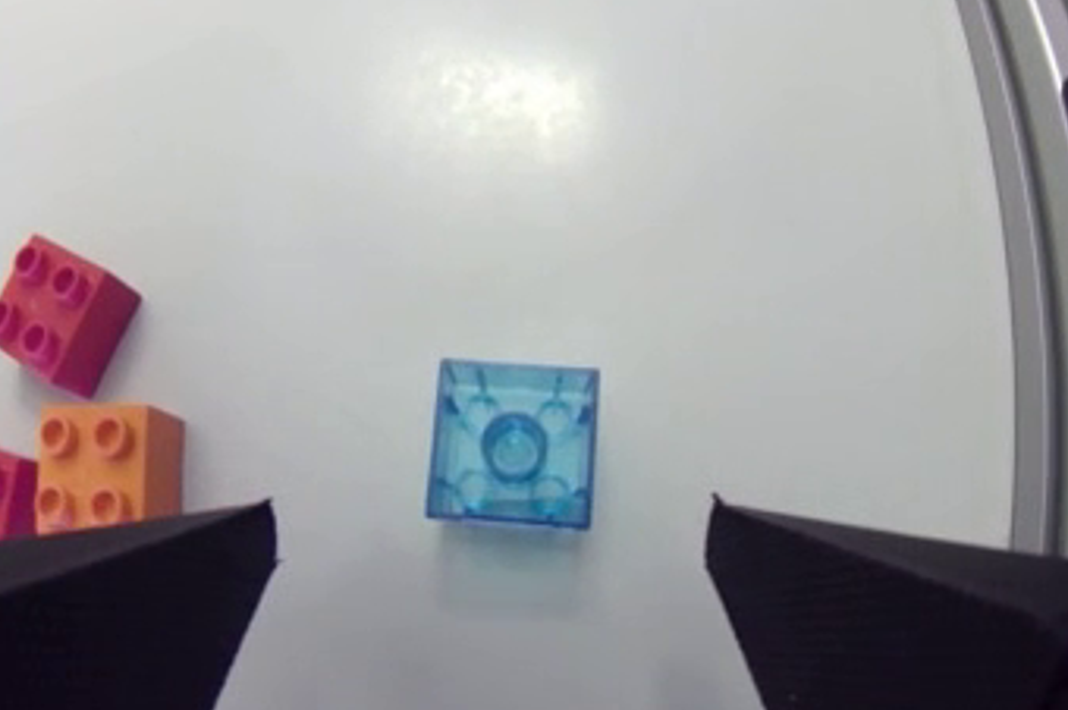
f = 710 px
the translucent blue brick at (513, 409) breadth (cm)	3.1
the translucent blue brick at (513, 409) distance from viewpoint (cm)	14.0
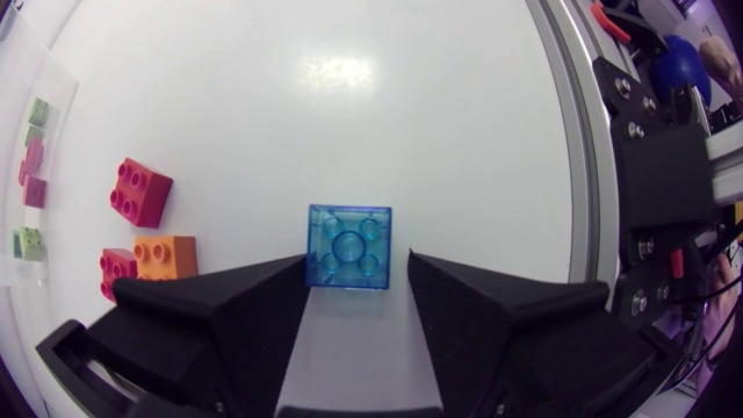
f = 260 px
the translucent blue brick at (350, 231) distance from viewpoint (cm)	10.0
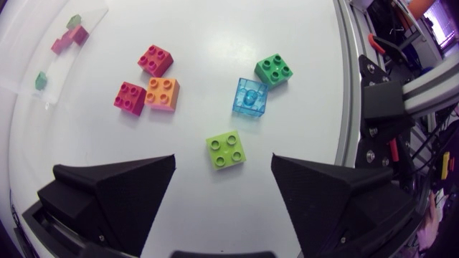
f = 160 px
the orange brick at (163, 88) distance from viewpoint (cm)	16.5
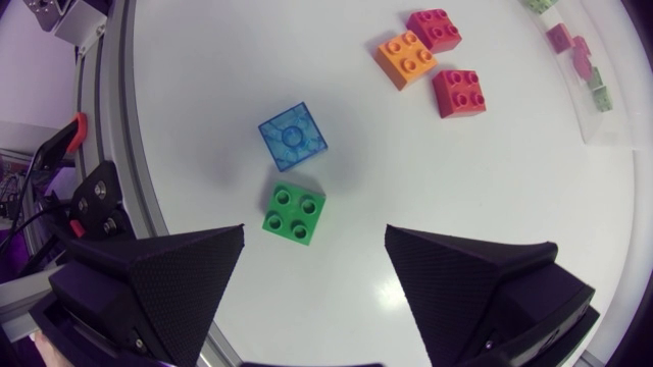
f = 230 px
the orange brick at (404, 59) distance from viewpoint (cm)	13.4
